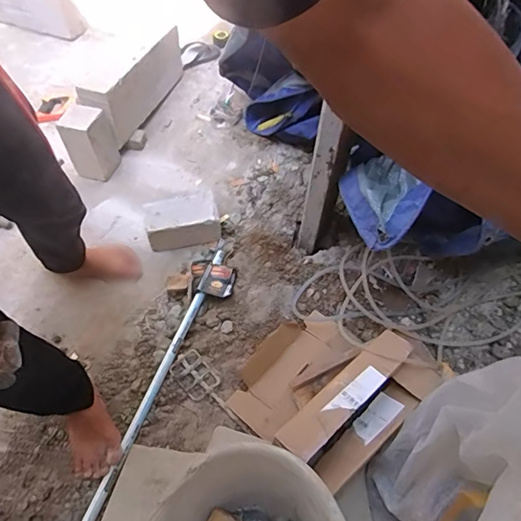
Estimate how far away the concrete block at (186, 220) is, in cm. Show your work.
Endpoints: (146, 230), (218, 213)
Real size: about 20.1 cm
Apparent size = sqrt((218 - 146)^2 + (230 - 213)^2) = 74 px
Focal length: about 440 px
Depth = focal length * real size / apparent size = 440 * 20.1 / 74 = 119.5 cm
